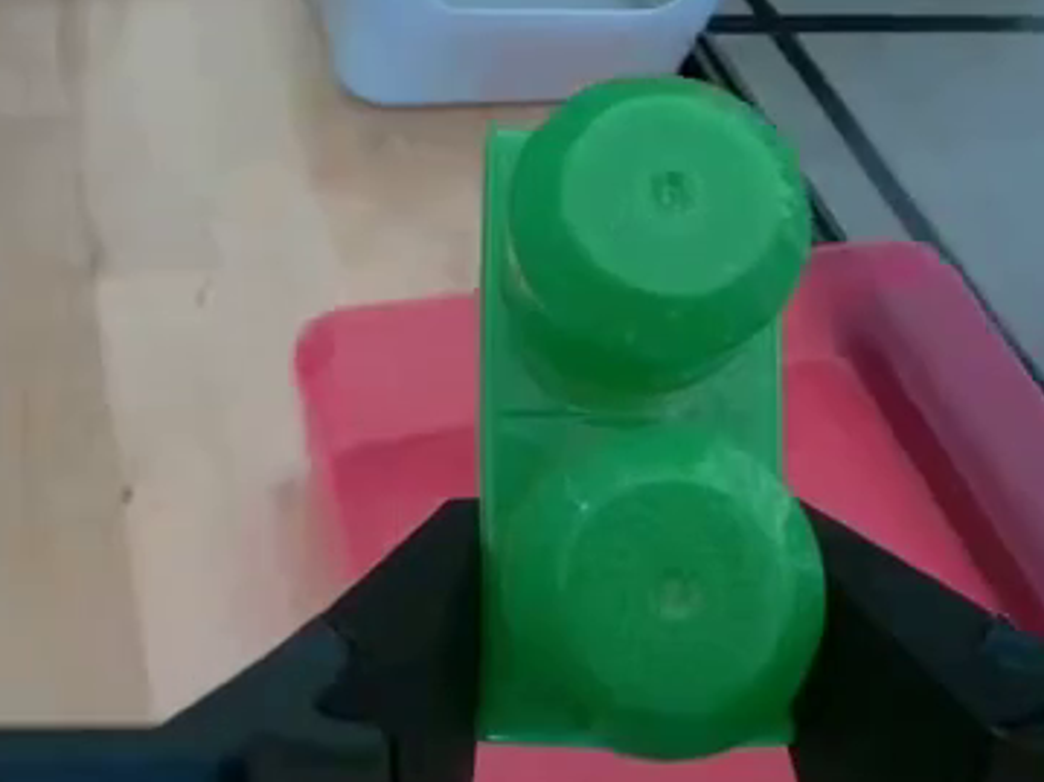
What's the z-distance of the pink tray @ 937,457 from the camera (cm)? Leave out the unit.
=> 36.5
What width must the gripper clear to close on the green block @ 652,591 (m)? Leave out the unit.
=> 0.029
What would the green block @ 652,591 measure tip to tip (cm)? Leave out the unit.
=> 5.4
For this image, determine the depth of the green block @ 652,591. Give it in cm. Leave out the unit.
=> 7.3
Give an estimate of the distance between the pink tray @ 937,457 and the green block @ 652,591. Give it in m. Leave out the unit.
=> 0.330
